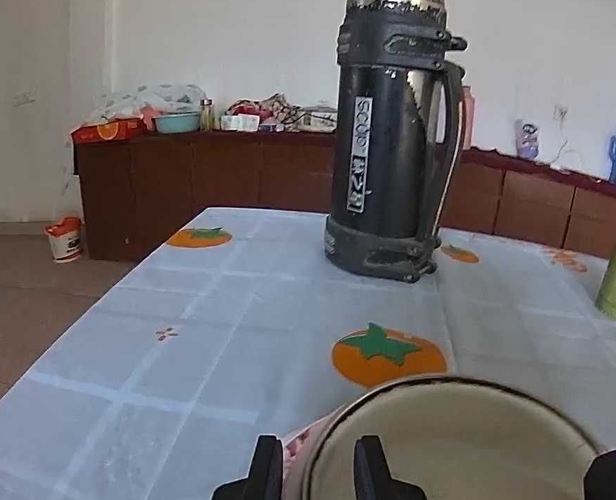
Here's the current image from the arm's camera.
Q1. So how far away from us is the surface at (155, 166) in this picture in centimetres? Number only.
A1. 227.5

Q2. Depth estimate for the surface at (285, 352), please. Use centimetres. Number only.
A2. 32.1

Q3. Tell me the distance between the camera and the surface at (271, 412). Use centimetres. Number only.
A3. 25.7

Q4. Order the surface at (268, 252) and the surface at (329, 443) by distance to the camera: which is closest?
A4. surface at (329, 443)

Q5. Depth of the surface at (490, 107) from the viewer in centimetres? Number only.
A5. 222.5

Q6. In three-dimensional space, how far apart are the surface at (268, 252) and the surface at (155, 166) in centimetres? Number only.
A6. 199.3

